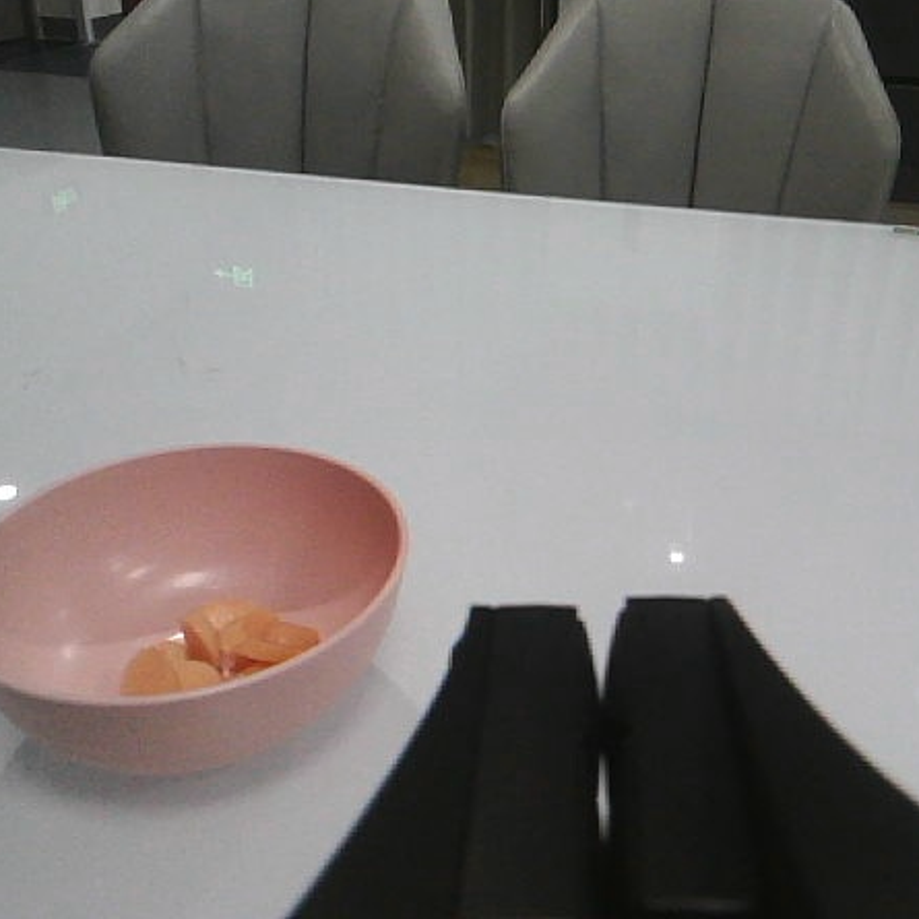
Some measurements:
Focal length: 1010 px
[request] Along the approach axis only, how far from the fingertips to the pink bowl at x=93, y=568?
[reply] About 205 millimetres.
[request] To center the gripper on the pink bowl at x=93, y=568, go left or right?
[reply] Left.
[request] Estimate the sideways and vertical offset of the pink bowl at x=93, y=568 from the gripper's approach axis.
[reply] 168 millimetres to the left and 104 millimetres down.
